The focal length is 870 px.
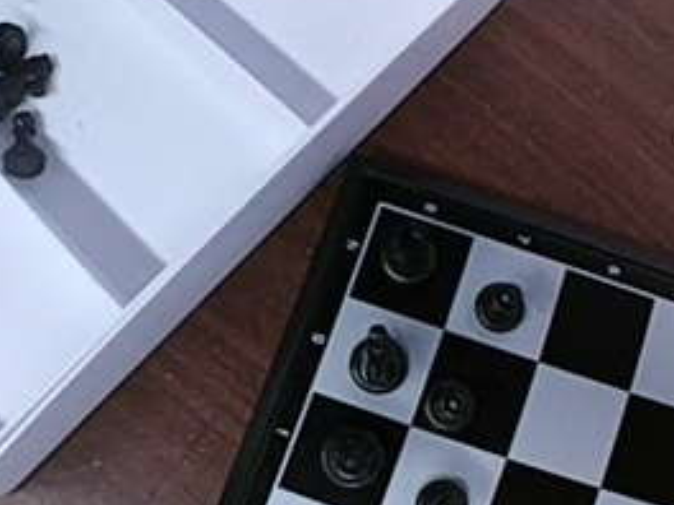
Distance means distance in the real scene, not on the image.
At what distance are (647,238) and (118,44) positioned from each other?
0.204 metres

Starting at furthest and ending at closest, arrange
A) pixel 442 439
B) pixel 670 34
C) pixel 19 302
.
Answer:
1. pixel 670 34
2. pixel 19 302
3. pixel 442 439

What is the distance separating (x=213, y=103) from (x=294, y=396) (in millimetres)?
109

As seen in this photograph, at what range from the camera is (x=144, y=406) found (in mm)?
281

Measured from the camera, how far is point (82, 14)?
0.314 meters

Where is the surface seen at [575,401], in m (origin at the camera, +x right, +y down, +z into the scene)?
(0.075, 0.047, 0.262)

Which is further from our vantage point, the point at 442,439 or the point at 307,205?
the point at 307,205

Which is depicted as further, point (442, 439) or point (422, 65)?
point (422, 65)

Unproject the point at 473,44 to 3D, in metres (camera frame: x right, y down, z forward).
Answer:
(0.051, -0.076, 0.310)

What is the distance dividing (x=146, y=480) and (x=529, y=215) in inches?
6.00

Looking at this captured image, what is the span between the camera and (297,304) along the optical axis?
0.896ft

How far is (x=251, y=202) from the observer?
10.15 inches

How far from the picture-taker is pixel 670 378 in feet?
0.861

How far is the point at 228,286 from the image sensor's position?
290 mm

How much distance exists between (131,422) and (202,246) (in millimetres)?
71

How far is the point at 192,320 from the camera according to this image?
288mm

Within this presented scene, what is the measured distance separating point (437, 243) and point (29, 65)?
16.3cm

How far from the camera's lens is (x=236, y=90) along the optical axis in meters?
0.303

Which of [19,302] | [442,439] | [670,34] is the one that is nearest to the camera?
[442,439]

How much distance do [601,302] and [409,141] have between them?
87mm

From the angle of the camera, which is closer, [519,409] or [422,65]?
[519,409]

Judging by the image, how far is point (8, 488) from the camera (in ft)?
0.874

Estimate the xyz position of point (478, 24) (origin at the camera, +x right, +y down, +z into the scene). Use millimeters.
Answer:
(53, -84, 311)
